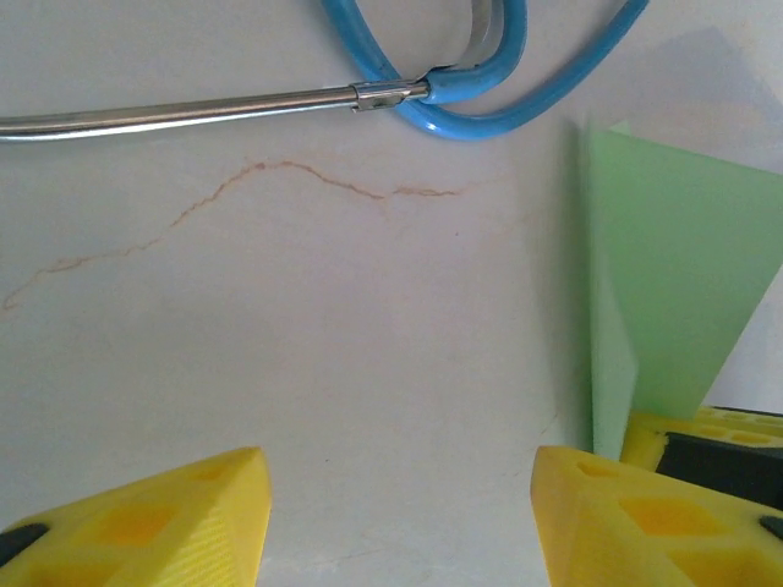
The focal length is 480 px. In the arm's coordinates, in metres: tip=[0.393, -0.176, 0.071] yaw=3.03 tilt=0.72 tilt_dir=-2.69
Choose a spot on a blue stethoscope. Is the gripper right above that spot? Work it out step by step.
Blue stethoscope: pixel (453, 98)
Going straight down, the gripper lands at: (288, 403)
Error right in the picture ≈ 0.048 m
Error up in the picture ≈ 0.088 m
Picture right, in the arm's axes = (cos(yaw), sin(yaw)) = (cos(3.03), sin(3.03)) = (-0.994, 0.111)
Picture up, in the arm's axes = (-sin(yaw), cos(yaw)) = (-0.111, -0.994)
Move = error right × picture right + error up × picture up = 0.048 × (-0.994, 0.111) + 0.088 × (-0.111, -0.994) = (-0.057, -0.082) m
Target = tip + move = (0.393, -0.176) + (-0.057, -0.082) = (0.336, -0.258) m
Length of the move = √((-0.057)² + (-0.082)²) = 0.100 m
Lined up (within 0.02 m)? 0.100 ≥ 0.02, so no
